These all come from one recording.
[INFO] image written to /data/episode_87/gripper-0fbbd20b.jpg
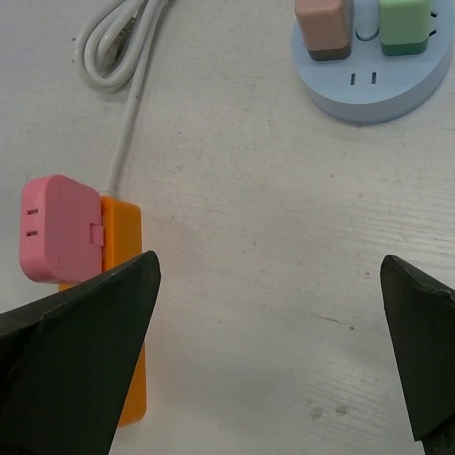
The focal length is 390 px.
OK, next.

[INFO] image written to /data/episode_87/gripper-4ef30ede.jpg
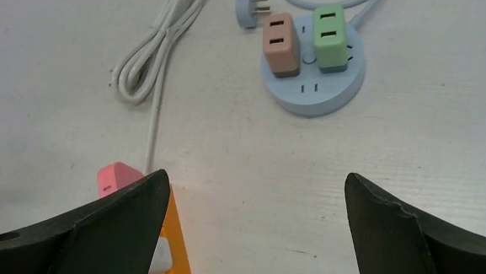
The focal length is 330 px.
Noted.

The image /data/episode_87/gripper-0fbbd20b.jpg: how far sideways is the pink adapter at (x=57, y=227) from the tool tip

Left by 12.8 cm

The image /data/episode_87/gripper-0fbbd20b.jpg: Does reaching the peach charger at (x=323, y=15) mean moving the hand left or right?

Right

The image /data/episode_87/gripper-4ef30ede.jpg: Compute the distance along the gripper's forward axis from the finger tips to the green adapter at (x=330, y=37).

15.5 cm

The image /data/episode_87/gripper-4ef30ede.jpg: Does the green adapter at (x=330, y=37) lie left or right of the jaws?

Right

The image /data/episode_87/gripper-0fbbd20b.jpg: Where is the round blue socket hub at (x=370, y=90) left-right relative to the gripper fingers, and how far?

Right by 5.6 cm

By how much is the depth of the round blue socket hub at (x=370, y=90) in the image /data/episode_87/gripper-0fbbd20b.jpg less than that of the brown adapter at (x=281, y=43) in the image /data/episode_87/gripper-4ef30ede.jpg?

4.6 cm

